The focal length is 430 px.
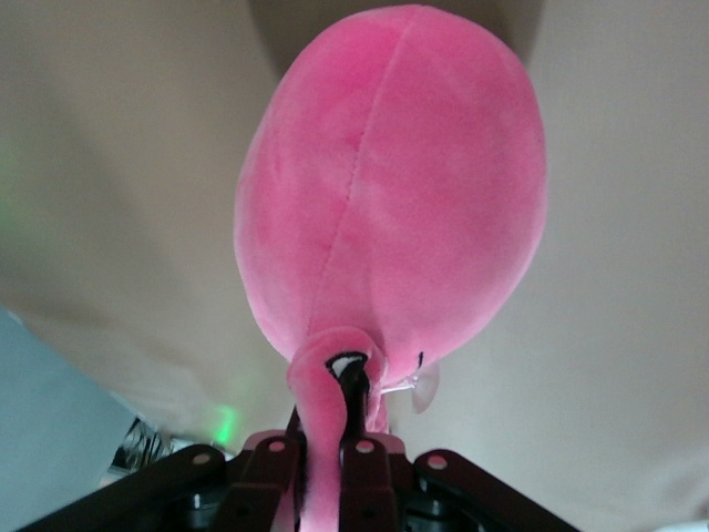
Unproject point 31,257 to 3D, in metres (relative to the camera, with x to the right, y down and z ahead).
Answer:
(-0.406, -0.016, 0.529)

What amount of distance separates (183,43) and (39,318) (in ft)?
2.140

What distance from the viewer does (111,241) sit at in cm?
45.0

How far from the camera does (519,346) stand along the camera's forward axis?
416 mm

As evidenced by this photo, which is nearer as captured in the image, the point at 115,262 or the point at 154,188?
the point at 154,188

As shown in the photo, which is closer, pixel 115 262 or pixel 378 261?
pixel 378 261

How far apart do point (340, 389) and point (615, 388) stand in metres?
0.411

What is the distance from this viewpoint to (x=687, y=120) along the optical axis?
21.8cm

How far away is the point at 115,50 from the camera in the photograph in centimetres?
27.0

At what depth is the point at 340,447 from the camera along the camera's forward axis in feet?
0.408

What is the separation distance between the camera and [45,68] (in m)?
0.295

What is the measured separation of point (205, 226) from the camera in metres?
0.391

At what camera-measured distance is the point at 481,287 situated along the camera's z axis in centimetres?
17.0

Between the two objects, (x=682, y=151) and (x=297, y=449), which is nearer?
(x=297, y=449)

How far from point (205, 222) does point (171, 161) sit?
67 millimetres

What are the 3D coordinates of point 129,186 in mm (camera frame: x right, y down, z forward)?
(-200, -73, 373)

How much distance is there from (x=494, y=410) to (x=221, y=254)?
384mm

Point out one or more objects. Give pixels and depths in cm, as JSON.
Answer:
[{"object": "pink toy", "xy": [393, 190], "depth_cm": 15.6}, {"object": "ear", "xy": [321, 442], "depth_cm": 12.3}]
